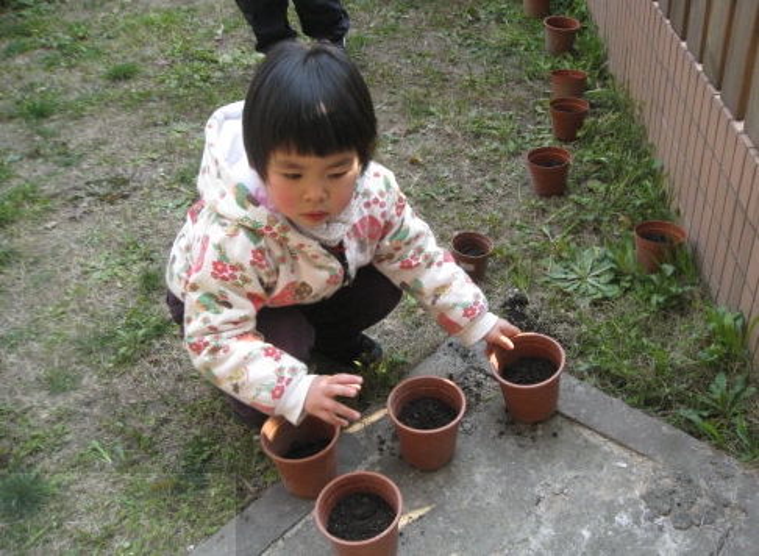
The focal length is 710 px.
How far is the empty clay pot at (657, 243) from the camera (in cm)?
284.4
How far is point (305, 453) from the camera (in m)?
2.086
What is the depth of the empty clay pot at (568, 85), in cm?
407.4
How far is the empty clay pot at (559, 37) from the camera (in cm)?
468.8
